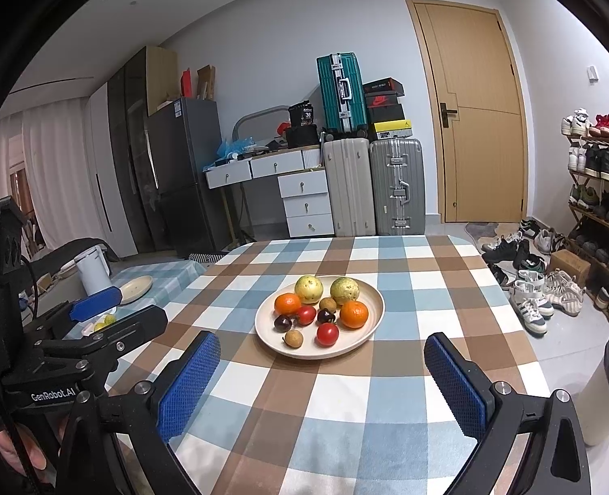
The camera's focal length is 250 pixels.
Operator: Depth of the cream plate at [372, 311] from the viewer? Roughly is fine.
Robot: Approximately 38 centimetres
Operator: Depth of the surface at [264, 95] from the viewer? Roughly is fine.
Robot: Approximately 219 centimetres
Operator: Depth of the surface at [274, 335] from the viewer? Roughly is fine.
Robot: Approximately 37 centimetres
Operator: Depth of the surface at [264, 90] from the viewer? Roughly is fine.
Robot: Approximately 217 centimetres
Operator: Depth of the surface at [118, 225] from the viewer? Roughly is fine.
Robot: Approximately 285 centimetres
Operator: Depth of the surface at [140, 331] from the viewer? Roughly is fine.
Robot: Approximately 15 centimetres
